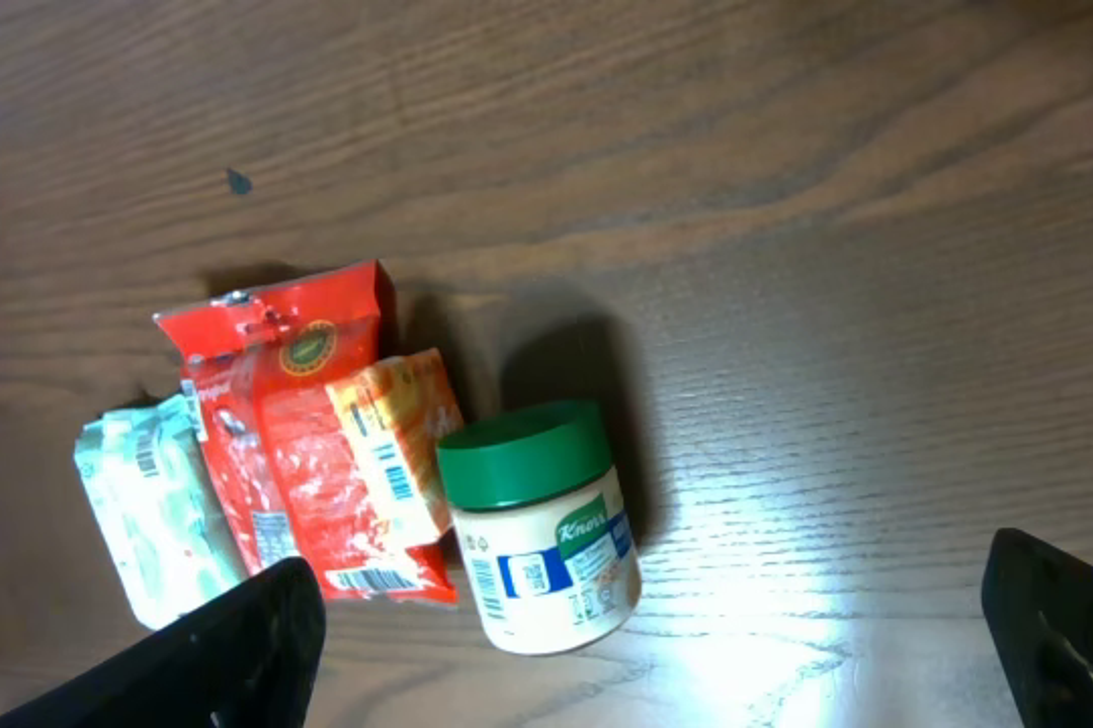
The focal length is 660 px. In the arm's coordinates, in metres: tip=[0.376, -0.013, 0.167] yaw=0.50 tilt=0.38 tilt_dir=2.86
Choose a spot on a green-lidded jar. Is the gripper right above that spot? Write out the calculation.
Green-lidded jar: pixel (535, 551)
Where the gripper would land: (758, 378)
Error right in the picture: about -0.070 m
Error up in the picture: about -0.054 m
Picture right, in the arm's axes = (cos(yaw), sin(yaw)) = (cos(0.50), sin(0.50)) = (0.878, 0.479)
Picture up, in the arm's axes = (-sin(yaw), cos(yaw)) = (-0.479, 0.878)
Move = error right * picture right + error up * picture up = -0.070 * (0.878, 0.479) + (-0.054) * (-0.479, 0.878) = (-0.036, -0.081) m
Goal = tip + move = (0.376, -0.013) + (-0.036, -0.081) = (0.340, -0.094) m
Length of the move = sqrt((-0.036)^2 + (-0.081)^2) = 0.089 m
Lined up (within 0.02 m)? 0.089 >= 0.02, so no
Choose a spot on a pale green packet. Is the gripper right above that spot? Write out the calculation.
Pale green packet: pixel (144, 504)
Where the gripper would land: (758, 378)
Error right in the picture: about -0.311 m
Error up in the picture: about -0.080 m
Picture right, in the arm's axes = (cos(yaw), sin(yaw)) = (cos(0.50), sin(0.50)) = (0.878, 0.479)
Picture up, in the arm's axes = (-sin(yaw), cos(yaw)) = (-0.479, 0.878)
Move = error right * picture right + error up * picture up = -0.311 * (0.878, 0.479) + (-0.080) * (-0.479, 0.878) = (-0.235, -0.219) m
Goal = tip + move = (0.376, -0.013) + (-0.235, -0.219) = (0.141, -0.232) m
Length of the move = sqrt((-0.235)^2 + (-0.219)^2) = 0.321 m
Lined up (within 0.02 m)? 0.321 >= 0.02, so no
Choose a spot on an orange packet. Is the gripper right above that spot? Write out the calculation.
Orange packet: pixel (399, 456)
Where the gripper would land: (758, 378)
Error right in the picture: about -0.132 m
Error up in the picture: about -0.028 m
Picture right, in the arm's axes = (cos(yaw), sin(yaw)) = (cos(0.50), sin(0.50)) = (0.878, 0.479)
Picture up, in the arm's axes = (-sin(yaw), cos(yaw)) = (-0.479, 0.878)
Move = error right * picture right + error up * picture up = -0.132 * (0.878, 0.479) + (-0.028) * (-0.479, 0.878) = (-0.102, -0.088) m
Goal = tip + move = (0.376, -0.013) + (-0.102, -0.088) = (0.274, -0.101) m
Length of the move = sqrt((-0.102)^2 + (-0.088)^2) = 0.135 m
Lined up (within 0.02 m)? 0.135 >= 0.02, so no
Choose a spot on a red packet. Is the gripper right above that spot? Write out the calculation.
Red packet: pixel (298, 429)
Where the gripper would land: (758, 378)
Error right in the picture: about -0.192 m
Error up in the picture: about -0.026 m
Picture right, in the arm's axes = (cos(yaw), sin(yaw)) = (cos(0.50), sin(0.50)) = (0.878, 0.479)
Picture up, in the arm's axes = (-sin(yaw), cos(yaw)) = (-0.479, 0.878)
Move = error right * picture right + error up * picture up = -0.192 * (0.878, 0.479) + (-0.026) * (-0.479, 0.878) = (-0.156, -0.115) m
Goal = tip + move = (0.376, -0.013) + (-0.156, -0.115) = (0.220, -0.128) m
Length of the move = sqrt((-0.156)^2 + (-0.115)^2) = 0.194 m
Lined up (within 0.02 m)? 0.194 >= 0.02, so no
